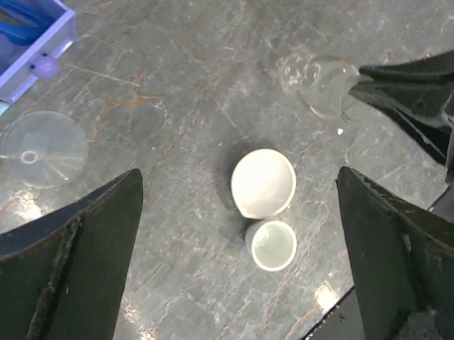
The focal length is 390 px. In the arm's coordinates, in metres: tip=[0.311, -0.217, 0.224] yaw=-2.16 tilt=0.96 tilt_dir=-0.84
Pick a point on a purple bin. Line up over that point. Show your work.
Purple bin: pixel (21, 65)
Going straight down, the gripper lands at: (160, 156)
Error right in the image ≈ -0.099 m
Error up in the image ≈ 0.061 m
Image right, in the arm's axes = (cos(yaw), sin(yaw)) = (cos(-2.16), sin(-2.16)) = (-0.556, -0.831)
Image up, in the arm's axes = (-sin(yaw), cos(yaw)) = (0.831, -0.556)
Move = error right × image right + error up × image up = -0.099 × (-0.556, -0.831) + 0.061 × (0.831, -0.556) = (0.106, 0.048) m
Goal = tip + move = (0.311, -0.217) + (0.106, 0.048) = (0.417, -0.169) m
Length of the move = √(0.106² + 0.048²) = 0.116 m
Lined up before moving (within 0.02 m)? 0.116 ≥ 0.02, so no
